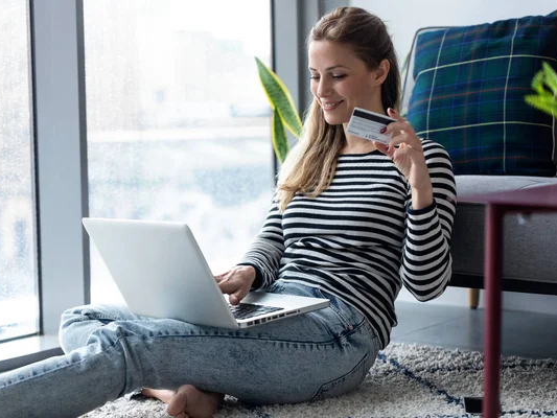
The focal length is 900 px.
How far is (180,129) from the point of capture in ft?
9.81

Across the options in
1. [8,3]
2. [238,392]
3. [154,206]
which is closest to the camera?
[238,392]

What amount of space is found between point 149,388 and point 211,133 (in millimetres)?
1562

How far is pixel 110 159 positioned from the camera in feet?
8.78

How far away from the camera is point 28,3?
7.78 feet

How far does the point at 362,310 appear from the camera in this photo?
177 cm

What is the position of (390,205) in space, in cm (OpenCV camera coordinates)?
(22, -1, 178)

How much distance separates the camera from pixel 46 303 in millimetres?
2437

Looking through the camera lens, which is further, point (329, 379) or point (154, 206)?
point (154, 206)

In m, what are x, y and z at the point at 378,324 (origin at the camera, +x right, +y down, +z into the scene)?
(0.20, 0.23, 1.79)

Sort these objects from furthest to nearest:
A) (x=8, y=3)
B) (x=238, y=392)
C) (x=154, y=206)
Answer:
(x=154, y=206) > (x=8, y=3) > (x=238, y=392)

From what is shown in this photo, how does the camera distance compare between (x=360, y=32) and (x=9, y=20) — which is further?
(x=9, y=20)

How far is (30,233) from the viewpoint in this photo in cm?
242

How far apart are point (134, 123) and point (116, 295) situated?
0.53 metres

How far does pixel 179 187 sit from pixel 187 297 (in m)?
1.43

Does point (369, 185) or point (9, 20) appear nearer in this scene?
point (369, 185)

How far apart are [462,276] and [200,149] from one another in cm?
128

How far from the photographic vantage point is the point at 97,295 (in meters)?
2.65

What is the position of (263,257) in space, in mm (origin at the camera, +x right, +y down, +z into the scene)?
(-31, 103, 1895)

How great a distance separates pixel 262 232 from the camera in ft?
6.56

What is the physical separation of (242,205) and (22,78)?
43.9 inches

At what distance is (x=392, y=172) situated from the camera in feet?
5.91

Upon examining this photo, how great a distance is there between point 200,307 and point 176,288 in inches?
2.2
